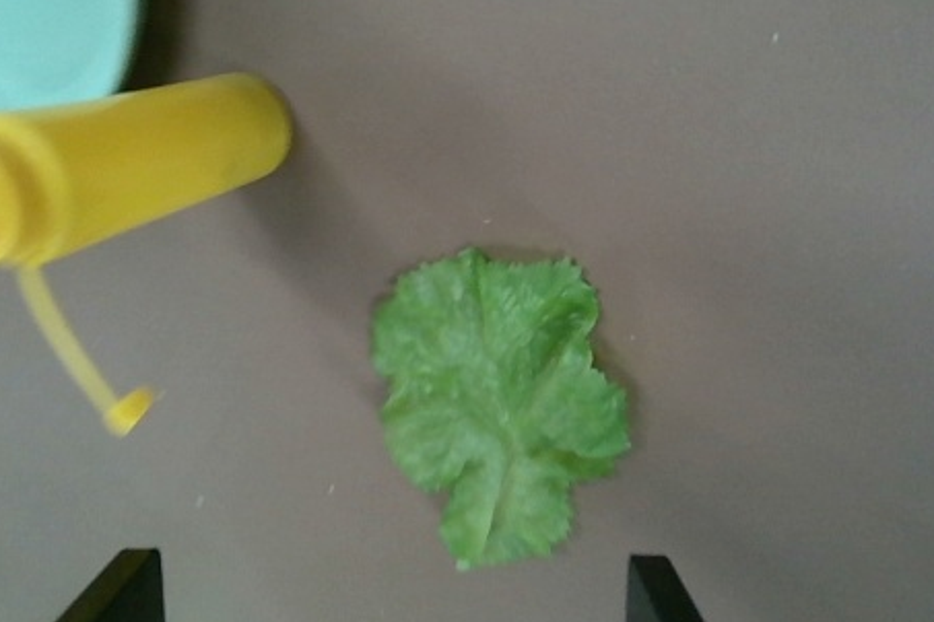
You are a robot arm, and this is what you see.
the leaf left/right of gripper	right
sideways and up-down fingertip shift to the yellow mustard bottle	left 11 cm / up 8 cm
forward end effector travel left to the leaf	19 cm
